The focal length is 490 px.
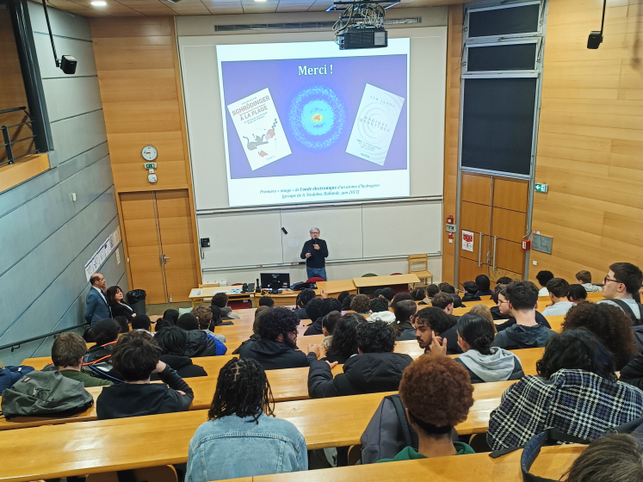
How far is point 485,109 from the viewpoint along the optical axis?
8.51 m

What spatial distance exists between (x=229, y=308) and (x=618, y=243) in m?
5.43

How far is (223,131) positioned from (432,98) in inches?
152

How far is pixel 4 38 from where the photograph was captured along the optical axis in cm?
587

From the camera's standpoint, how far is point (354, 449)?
240 cm

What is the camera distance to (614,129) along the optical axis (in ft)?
21.8

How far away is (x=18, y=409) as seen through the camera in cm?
267

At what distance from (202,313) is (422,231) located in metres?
5.57

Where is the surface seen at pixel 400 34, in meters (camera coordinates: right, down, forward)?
(1.40, -3.66, 8.70)

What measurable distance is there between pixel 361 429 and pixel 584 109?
21.4 ft

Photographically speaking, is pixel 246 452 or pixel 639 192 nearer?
pixel 246 452

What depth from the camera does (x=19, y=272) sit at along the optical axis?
195 inches

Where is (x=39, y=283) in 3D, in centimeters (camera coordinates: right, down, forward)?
(-311, 47, 540)

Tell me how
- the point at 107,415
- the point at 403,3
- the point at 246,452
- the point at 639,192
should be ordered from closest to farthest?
the point at 246,452 < the point at 107,415 < the point at 639,192 < the point at 403,3

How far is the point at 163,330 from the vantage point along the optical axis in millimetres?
4018

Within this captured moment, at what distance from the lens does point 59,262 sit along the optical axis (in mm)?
6032

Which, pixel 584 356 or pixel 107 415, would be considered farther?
pixel 107 415

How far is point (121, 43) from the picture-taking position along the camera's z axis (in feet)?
27.5

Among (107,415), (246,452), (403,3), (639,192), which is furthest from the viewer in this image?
(403,3)

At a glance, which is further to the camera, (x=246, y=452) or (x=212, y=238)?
(x=212, y=238)

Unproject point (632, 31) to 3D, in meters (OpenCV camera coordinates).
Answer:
(3.95, -2.67, 6.25)

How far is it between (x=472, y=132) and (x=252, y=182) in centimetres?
410

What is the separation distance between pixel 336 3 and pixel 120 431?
18.3ft
